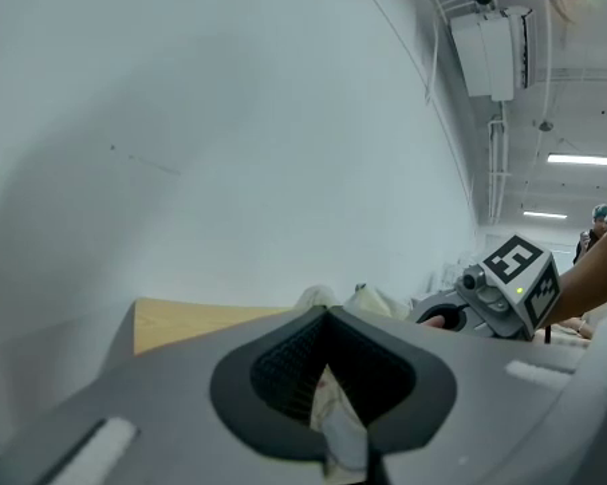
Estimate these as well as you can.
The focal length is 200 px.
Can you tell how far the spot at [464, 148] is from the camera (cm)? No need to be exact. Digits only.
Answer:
204
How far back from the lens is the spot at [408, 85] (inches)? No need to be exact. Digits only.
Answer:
33
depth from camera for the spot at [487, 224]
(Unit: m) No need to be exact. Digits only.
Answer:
3.89
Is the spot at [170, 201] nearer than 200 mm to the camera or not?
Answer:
No
